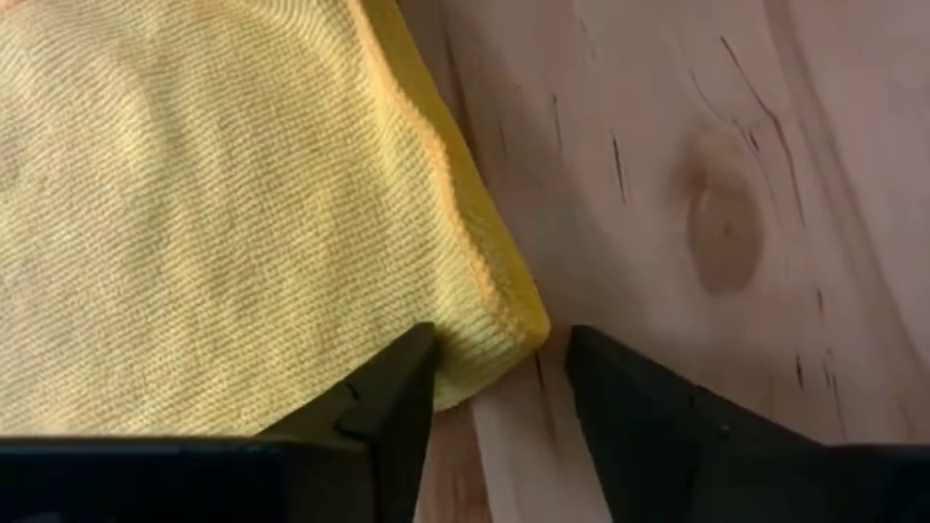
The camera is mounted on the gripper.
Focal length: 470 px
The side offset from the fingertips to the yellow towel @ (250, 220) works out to 6.4 centimeters to the left.
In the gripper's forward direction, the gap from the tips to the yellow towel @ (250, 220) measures 1.5 centimeters.
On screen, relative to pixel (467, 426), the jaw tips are higher.
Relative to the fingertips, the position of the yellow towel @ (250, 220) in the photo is higher.
